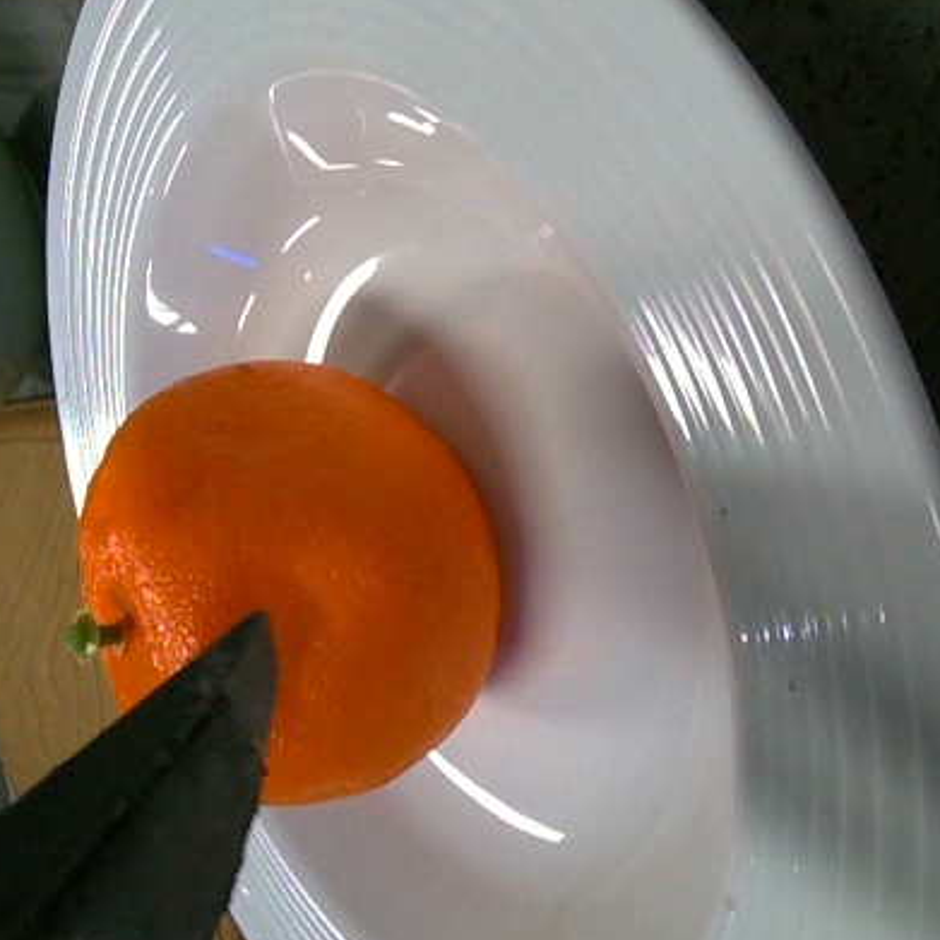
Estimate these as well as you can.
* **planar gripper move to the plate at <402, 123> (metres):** left by 0.028, then up by 0.038
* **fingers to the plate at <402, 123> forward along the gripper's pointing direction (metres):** 0.066
